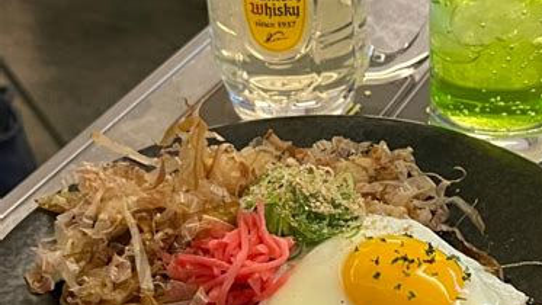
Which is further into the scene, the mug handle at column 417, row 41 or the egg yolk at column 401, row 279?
the mug handle

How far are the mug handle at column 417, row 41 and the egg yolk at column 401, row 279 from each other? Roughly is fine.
10 inches

